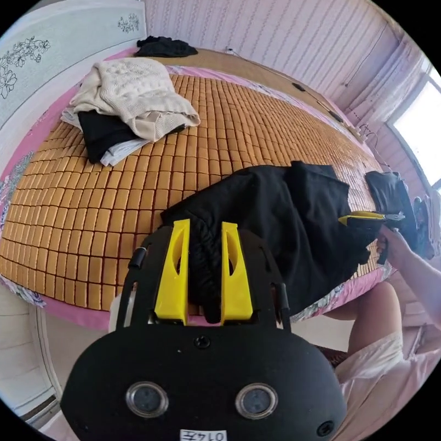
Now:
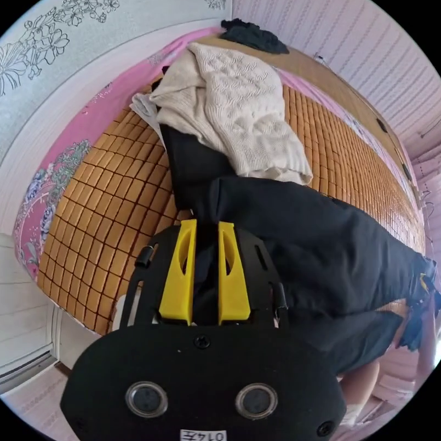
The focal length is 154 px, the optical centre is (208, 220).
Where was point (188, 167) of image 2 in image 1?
[92, 130]
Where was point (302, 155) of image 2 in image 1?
[184, 103]
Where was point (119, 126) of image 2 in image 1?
[53, 133]
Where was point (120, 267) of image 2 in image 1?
[51, 219]
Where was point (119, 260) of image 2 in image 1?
[50, 214]
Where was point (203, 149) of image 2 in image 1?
[100, 117]
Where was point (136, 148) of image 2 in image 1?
[65, 141]
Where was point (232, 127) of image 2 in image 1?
[118, 98]
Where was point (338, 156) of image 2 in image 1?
[237, 106]
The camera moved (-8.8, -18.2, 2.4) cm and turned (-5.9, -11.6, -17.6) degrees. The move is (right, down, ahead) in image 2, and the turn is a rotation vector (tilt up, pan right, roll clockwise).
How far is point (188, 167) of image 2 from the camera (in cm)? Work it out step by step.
Same point in image 1: (92, 130)
Lens distortion: too large to triangulate
Depth ≈ 21.0 cm
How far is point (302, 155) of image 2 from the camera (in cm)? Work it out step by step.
Same point in image 1: (184, 103)
Lens distortion: too large to triangulate
Depth ≈ 24.6 cm
